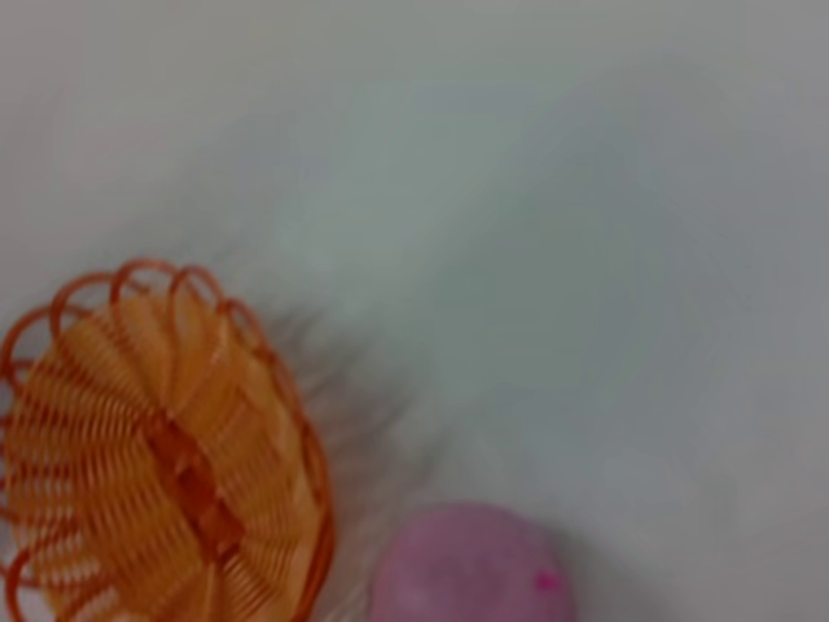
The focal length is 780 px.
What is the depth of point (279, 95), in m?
0.41
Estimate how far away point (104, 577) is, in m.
0.28
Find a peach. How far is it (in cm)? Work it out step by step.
Location: (474, 572)
Edge pixels: (381, 562), (560, 562)
Size in pixels = 560 − 381 = 179 px
Real size ≈ 5.5 cm
Distance from the camera = focal length × real size ÷ size in pixels = 780 × 5.5 ÷ 179 = 24.0 cm
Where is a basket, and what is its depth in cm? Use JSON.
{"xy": [156, 473], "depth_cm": 30.7}
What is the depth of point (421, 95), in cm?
38.0
